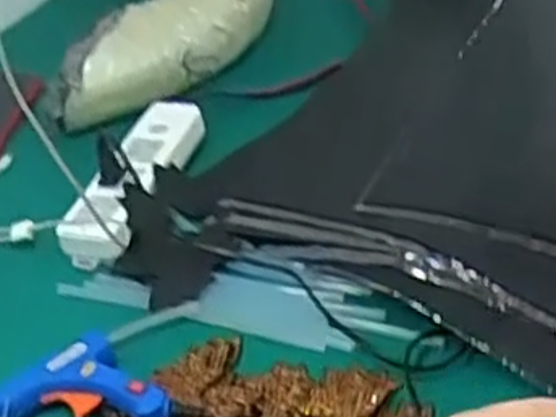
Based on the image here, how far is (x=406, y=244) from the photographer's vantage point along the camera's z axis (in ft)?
2.291

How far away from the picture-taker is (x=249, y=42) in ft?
3.285

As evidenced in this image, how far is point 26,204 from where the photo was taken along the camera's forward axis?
3.130 ft

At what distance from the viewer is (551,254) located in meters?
0.663

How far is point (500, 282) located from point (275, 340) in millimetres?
167

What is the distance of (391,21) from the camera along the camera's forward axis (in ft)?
3.579

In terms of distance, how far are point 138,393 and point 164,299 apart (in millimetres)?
113

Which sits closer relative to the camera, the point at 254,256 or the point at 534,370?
the point at 534,370

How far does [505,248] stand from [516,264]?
0.048ft

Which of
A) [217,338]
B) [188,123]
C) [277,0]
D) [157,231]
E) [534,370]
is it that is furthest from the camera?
[277,0]

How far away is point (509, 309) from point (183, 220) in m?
0.293

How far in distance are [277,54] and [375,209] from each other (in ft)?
1.216

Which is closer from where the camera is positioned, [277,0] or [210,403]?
[210,403]

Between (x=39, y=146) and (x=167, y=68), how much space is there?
14.0 cm

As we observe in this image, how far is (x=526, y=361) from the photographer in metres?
0.641

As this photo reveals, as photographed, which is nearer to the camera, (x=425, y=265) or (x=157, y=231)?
(x=425, y=265)

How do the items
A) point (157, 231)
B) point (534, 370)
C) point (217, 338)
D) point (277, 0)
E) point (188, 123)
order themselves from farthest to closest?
point (277, 0)
point (188, 123)
point (157, 231)
point (217, 338)
point (534, 370)

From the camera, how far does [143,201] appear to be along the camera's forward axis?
2.611 ft

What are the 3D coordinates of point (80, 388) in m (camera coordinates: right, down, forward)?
(-0.134, 0.122, 0.660)

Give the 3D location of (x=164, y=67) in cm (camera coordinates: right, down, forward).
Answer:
(-10.7, -13.3, 92.6)

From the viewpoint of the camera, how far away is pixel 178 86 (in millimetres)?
951

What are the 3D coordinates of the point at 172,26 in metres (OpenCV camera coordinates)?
(-0.101, -0.174, 0.940)

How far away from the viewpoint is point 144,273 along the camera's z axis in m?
0.755
